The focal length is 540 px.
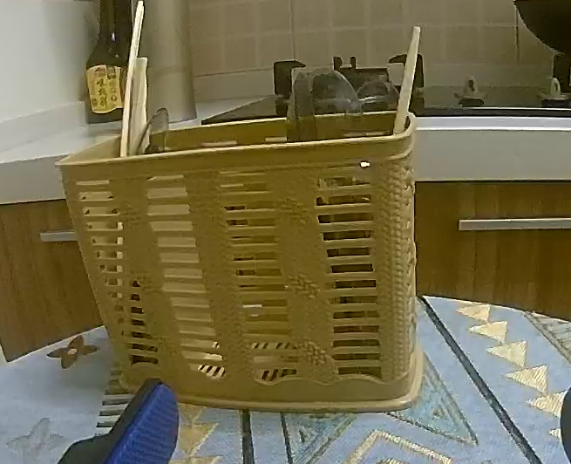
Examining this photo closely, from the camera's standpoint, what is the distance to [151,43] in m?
0.60

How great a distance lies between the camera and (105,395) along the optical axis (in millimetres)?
317

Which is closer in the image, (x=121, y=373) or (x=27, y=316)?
(x=121, y=373)

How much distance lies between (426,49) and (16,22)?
2.458 ft

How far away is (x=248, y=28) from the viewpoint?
104.9 centimetres

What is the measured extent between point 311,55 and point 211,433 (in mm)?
899

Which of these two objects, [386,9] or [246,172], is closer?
[246,172]

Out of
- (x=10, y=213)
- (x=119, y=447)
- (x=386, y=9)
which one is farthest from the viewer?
(x=386, y=9)

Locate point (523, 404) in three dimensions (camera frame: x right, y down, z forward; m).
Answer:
(0.124, 0.092, 0.254)

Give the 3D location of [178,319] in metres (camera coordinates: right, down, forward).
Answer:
(-0.058, 0.046, 0.282)

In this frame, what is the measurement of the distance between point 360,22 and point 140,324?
34.35 inches

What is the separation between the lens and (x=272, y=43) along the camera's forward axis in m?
1.05

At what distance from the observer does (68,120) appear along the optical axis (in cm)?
86.4

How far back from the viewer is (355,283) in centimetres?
25.0

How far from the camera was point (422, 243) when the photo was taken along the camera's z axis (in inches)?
20.32

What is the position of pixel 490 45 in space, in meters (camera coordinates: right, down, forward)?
(0.389, -0.370, 0.952)

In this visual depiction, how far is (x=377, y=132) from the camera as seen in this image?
28.1 cm

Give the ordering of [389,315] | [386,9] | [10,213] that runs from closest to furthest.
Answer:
[389,315] → [10,213] → [386,9]

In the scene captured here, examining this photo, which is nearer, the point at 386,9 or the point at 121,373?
the point at 121,373

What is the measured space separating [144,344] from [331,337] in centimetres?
11.2

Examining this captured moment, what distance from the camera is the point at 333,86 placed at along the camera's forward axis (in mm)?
247

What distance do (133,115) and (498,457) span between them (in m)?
0.28

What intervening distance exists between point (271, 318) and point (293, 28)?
2.914 feet
